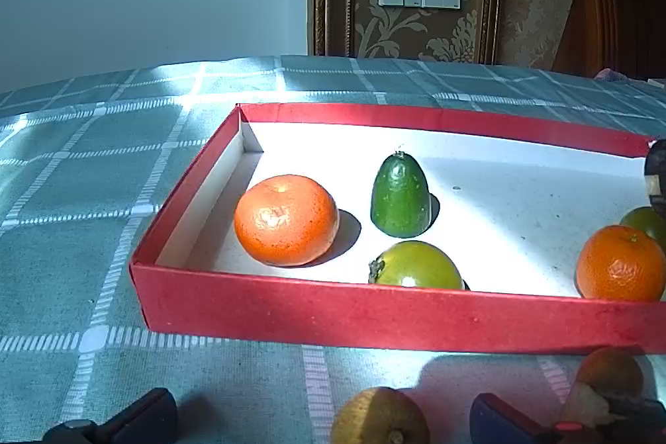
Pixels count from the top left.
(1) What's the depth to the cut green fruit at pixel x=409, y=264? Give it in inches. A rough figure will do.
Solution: 7 in
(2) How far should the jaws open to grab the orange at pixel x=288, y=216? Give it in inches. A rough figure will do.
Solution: 2 in
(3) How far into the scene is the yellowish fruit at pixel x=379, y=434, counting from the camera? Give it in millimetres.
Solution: 130 mm
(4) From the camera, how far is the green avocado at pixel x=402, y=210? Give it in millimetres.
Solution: 231 mm
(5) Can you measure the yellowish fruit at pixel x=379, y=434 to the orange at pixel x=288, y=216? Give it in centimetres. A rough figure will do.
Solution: 11 cm
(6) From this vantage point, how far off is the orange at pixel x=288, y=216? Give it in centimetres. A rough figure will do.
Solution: 21 cm
